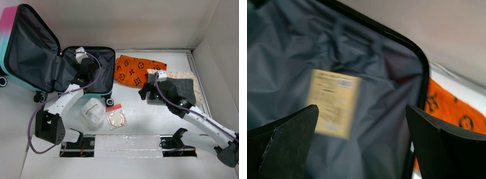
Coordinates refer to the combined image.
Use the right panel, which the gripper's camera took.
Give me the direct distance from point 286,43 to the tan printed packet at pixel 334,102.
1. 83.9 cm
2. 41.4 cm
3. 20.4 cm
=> 3. 20.4 cm
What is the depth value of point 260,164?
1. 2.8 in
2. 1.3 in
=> 1. 2.8 in
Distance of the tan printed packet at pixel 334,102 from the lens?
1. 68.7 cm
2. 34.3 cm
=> 2. 34.3 cm
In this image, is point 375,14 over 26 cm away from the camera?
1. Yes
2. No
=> 1. Yes
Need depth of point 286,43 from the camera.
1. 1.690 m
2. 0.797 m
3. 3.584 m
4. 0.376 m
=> 4. 0.376 m
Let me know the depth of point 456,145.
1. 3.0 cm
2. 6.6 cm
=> 2. 6.6 cm
